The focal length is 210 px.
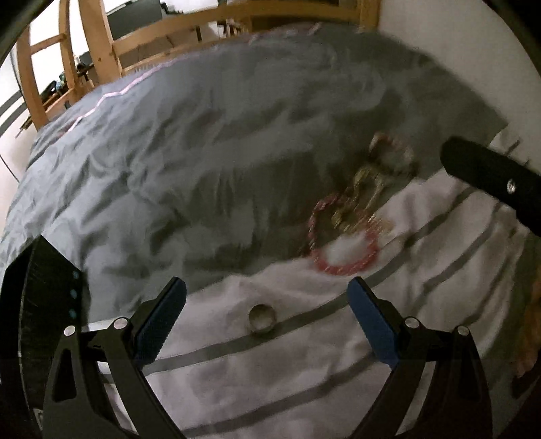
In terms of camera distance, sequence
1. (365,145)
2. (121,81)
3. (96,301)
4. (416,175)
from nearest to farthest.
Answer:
1. (96,301)
2. (416,175)
3. (365,145)
4. (121,81)

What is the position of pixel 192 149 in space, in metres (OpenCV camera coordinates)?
(-0.085, -0.084, 0.212)

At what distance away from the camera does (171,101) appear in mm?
253

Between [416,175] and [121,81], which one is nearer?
[416,175]

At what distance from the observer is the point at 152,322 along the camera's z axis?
0.233 feet

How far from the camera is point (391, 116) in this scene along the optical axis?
21.9 centimetres

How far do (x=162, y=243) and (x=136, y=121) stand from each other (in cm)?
21.0

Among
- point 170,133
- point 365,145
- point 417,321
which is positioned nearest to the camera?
point 417,321

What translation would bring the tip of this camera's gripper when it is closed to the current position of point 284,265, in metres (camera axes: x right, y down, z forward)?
(0.011, -0.006, 0.018)

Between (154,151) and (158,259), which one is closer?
(158,259)

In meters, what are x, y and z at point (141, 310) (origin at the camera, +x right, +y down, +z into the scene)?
(-0.057, 0.038, 0.075)

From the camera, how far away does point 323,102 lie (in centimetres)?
24.6

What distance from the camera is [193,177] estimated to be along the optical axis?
177 mm

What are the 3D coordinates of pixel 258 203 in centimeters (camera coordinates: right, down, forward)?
(-0.8, -1.7, 16.8)

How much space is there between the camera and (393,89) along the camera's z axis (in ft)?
0.861

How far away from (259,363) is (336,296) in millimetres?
70

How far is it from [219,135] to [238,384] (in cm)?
24.2

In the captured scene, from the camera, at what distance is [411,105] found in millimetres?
238

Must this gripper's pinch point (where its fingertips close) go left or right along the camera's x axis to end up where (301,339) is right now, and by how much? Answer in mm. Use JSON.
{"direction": "right", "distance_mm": 22}

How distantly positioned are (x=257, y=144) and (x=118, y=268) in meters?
0.177

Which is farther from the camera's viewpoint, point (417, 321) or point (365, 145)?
point (365, 145)

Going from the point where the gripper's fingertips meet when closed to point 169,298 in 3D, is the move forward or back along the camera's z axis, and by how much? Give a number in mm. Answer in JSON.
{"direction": "back", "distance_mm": 41}

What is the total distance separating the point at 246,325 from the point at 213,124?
0.741ft

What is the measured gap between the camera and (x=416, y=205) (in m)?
0.154

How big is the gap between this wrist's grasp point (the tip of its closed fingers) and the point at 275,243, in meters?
0.034

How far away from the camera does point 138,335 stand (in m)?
0.061

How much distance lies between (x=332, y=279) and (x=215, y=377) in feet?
0.348
